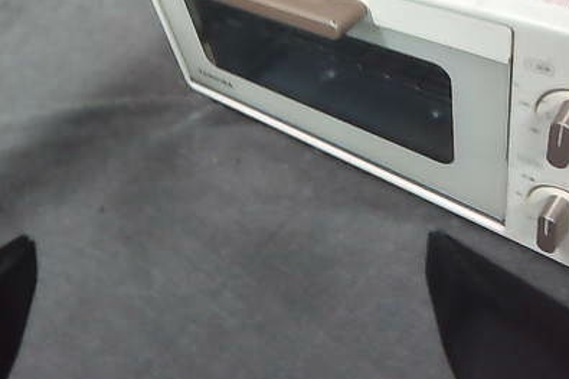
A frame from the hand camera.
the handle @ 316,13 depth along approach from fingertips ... 248 millimeters
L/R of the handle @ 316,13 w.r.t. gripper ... right
